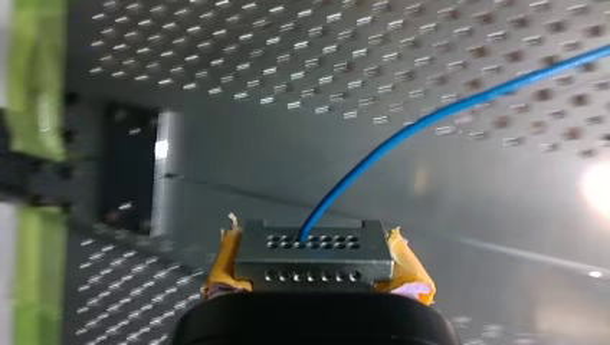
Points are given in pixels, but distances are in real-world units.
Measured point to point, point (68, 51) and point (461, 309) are 345 mm apart.
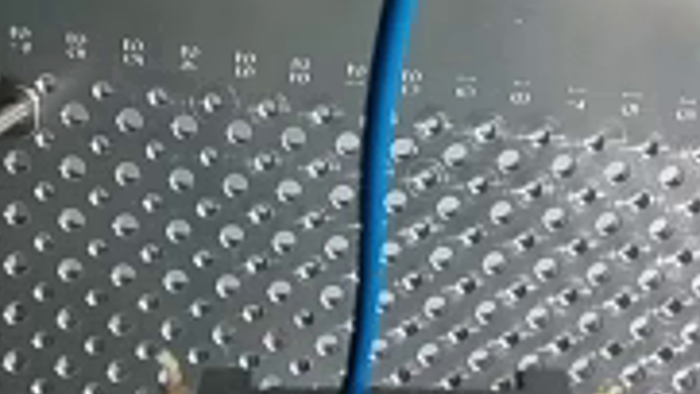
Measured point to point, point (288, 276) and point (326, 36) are 92 mm apart.
